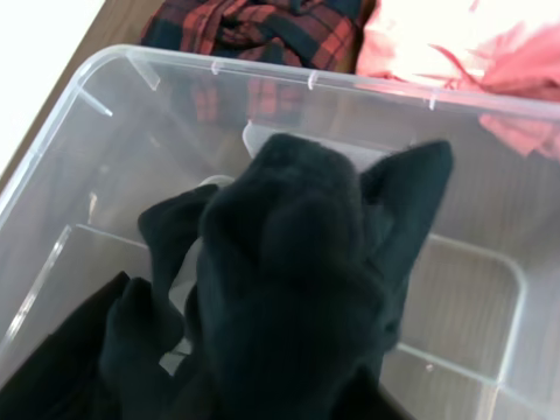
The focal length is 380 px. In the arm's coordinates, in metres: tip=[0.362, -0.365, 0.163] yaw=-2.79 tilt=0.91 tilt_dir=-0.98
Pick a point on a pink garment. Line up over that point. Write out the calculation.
Pink garment: pixel (558, 57)
Spot straight below the gripper: (348, 366)
Error right in the image ≈ 0.144 m
Error up in the image ≈ 0.171 m
Image right, in the arm's axes = (cos(yaw), sin(yaw)) = (cos(-2.79), sin(-2.79)) = (-0.939, -0.344)
Image up, in the arm's axes = (-sin(yaw), cos(yaw)) = (0.344, -0.939)
Move = error right × image right + error up × image up = 0.144 × (-0.939, -0.344) + 0.171 × (0.344, -0.939) = (-0.076, -0.210) m
Target = tip + move = (0.362, -0.365) + (-0.076, -0.210) = (0.286, -0.575) m
Length of the move = √((-0.076)² + (-0.210)²) = 0.223 m
Lined up before moving (within 0.02 m)? 0.223 ≥ 0.02, so no
